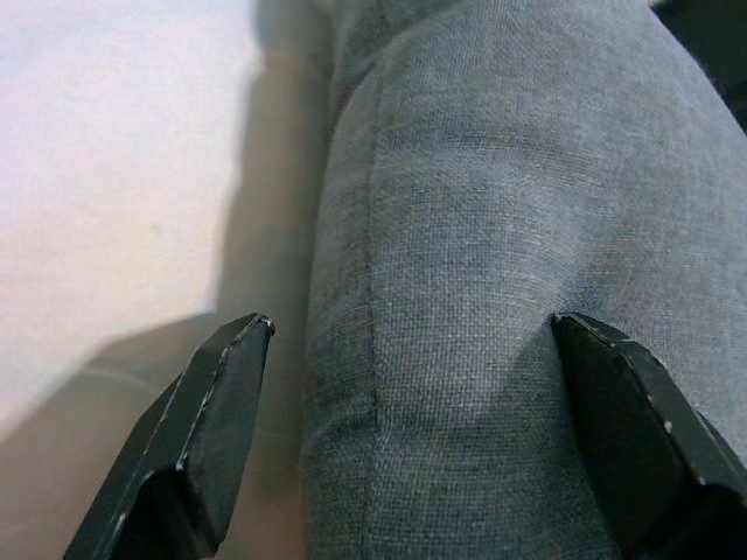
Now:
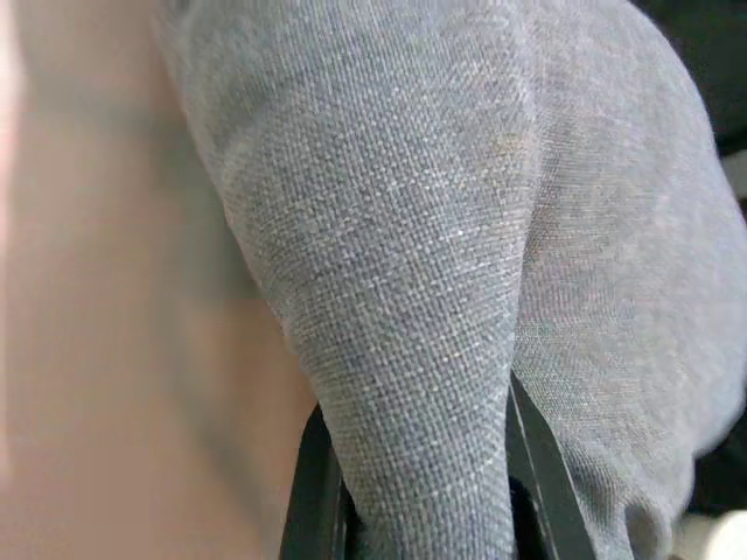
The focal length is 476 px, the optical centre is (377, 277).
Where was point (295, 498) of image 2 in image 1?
on the gripper
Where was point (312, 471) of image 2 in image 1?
on the gripper
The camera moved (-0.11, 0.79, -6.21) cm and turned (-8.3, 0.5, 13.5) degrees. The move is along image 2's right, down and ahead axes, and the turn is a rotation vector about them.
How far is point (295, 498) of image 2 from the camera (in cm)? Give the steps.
Match in image 1: it moves with the camera, so can't triangulate
Depth ≈ 6.5 cm
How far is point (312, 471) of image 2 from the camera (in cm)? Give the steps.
Match in image 1: it moves with the camera, so can't triangulate
Depth ≈ 6.7 cm
